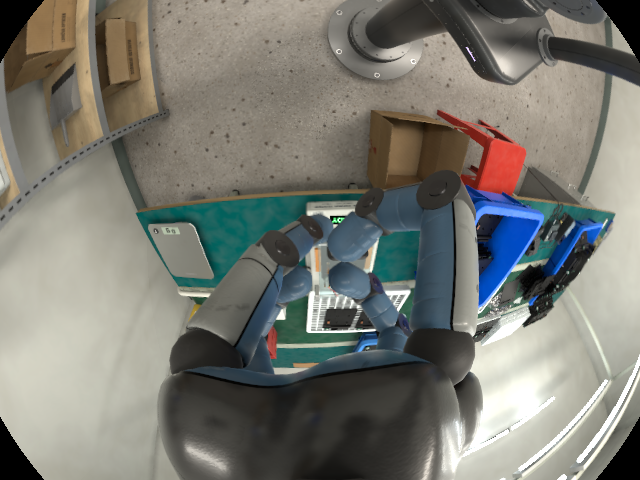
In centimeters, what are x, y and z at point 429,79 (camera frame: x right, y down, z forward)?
(58.6, -85.8, 85.6)

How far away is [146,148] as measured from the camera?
1008mm

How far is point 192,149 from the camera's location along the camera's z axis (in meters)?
1.068

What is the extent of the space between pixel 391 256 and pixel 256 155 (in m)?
0.925

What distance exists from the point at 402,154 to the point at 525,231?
2.847 ft

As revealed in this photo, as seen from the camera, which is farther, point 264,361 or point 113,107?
point 113,107

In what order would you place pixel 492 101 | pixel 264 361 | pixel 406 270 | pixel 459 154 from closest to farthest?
pixel 264 361 → pixel 406 270 → pixel 459 154 → pixel 492 101

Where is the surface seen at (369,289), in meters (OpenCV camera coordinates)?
(0.029, 0.029, 0.125)

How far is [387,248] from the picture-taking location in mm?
600

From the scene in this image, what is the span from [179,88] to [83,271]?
112.6cm

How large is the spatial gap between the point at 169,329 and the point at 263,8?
2.263m

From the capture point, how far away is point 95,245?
0.791m

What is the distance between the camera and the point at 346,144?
1.120 m

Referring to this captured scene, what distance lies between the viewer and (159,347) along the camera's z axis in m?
1.257

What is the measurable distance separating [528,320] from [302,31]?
2331 millimetres

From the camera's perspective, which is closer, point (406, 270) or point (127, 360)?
point (406, 270)

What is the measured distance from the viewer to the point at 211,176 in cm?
119.4

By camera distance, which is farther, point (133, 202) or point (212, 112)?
point (133, 202)

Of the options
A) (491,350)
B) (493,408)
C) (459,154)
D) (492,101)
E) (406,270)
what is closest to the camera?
(406,270)

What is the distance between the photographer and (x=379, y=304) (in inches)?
4.88

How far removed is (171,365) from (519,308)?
182.2 centimetres

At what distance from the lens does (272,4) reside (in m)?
0.595

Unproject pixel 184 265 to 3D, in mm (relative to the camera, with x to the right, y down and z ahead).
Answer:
(-421, 79, 593)
